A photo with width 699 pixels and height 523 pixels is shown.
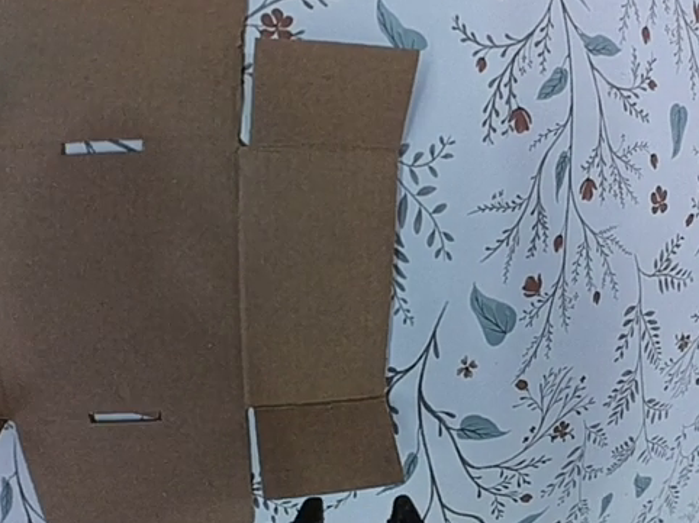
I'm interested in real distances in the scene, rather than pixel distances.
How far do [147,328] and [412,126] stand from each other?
129 mm

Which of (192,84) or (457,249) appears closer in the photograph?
(192,84)

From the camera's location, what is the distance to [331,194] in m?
0.186

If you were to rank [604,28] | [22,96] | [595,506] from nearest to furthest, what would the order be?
[22,96] → [604,28] → [595,506]

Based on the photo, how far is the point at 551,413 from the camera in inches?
9.79

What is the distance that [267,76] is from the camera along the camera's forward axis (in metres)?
0.169

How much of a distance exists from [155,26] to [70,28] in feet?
0.105

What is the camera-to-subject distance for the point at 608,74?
0.697 ft

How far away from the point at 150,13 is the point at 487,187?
152 millimetres

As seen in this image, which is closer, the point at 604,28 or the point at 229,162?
the point at 229,162

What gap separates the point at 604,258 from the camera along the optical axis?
23.5cm

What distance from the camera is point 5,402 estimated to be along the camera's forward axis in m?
0.163

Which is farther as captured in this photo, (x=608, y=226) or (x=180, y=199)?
(x=608, y=226)

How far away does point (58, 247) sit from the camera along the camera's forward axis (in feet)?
0.521

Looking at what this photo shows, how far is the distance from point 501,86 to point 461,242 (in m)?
0.070

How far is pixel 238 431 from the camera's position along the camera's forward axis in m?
0.196

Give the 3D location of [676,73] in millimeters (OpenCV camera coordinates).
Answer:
(188, -108, 227)

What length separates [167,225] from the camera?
6.69 inches

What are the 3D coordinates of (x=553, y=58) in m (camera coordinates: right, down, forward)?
(0.093, -0.093, 0.201)

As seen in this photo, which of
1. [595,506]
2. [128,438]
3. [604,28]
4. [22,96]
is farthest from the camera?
[595,506]

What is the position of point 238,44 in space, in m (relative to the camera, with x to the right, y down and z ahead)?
(-0.040, -0.078, 0.163)

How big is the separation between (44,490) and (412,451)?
0.571ft

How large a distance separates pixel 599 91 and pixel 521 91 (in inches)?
1.98
